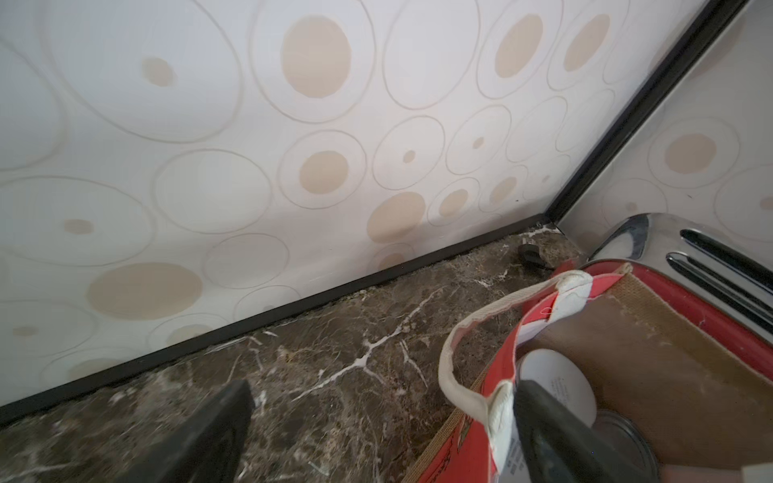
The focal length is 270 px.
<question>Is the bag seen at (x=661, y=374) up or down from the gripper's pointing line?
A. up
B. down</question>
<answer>B. down</answer>
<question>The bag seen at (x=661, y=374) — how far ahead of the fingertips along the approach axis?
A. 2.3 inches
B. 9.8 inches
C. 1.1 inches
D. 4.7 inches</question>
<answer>D. 4.7 inches</answer>
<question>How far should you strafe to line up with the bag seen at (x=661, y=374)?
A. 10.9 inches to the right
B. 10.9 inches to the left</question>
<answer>A. 10.9 inches to the right</answer>
